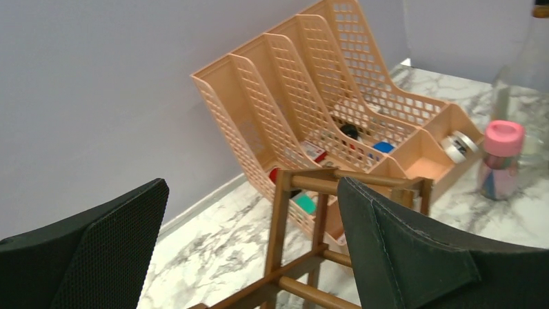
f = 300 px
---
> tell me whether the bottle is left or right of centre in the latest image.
right
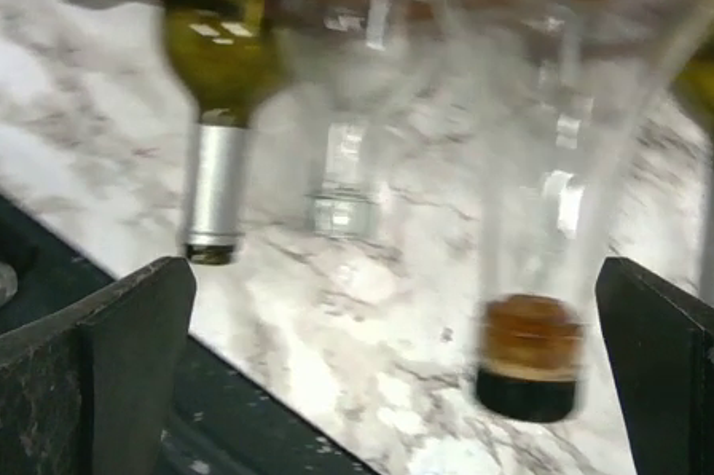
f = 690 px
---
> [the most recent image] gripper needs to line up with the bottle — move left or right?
left
